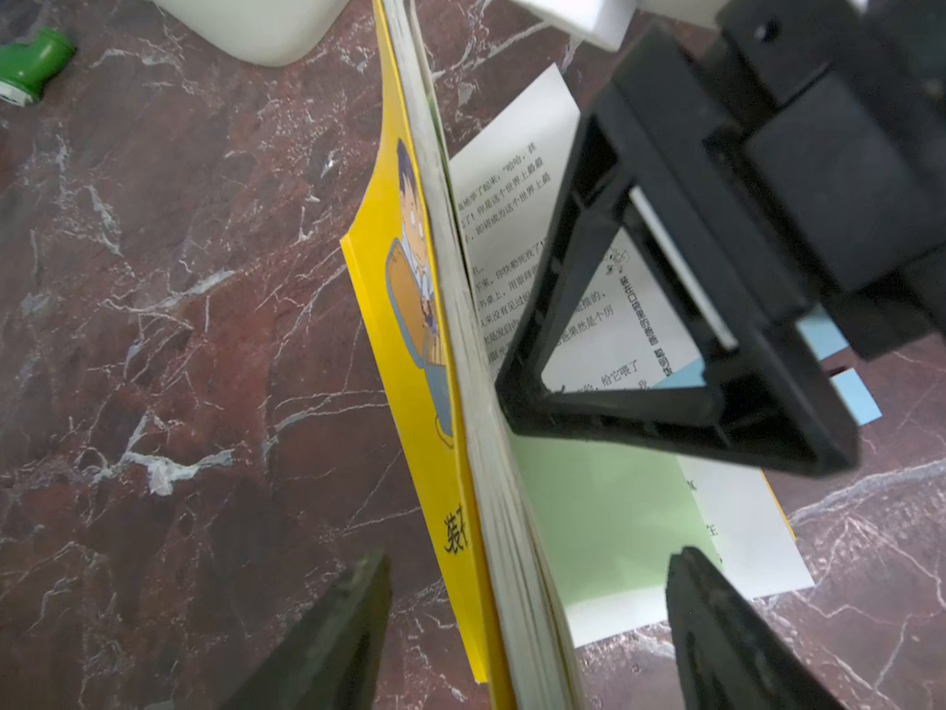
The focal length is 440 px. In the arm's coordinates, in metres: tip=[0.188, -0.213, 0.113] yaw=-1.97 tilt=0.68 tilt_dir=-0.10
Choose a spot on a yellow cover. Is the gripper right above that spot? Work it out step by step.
Yellow cover: pixel (387, 243)
Going straight down, the gripper lands at: (583, 479)
Offset right in the picture ≈ -0.096 m
Offset up in the picture ≈ 0.108 m
Picture right, in the arm's axes = (cos(yaw), sin(yaw)) = (cos(-1.97), sin(-1.97)) = (-0.389, -0.921)
Picture up, in the arm's axes = (-sin(yaw), cos(yaw)) = (0.921, -0.389)
Move = offset right × picture right + offset up × picture up = -0.096 × (-0.389, -0.921) + 0.108 × (0.921, -0.389) = (0.137, 0.046) m
Target = tip + move = (0.188, -0.213) + (0.137, 0.046) = (0.325, -0.167) m
Distance to move = √(0.137² + 0.046²) = 0.145 m
Lined up (within 0.02 m)? 0.145 ≥ 0.02, so no
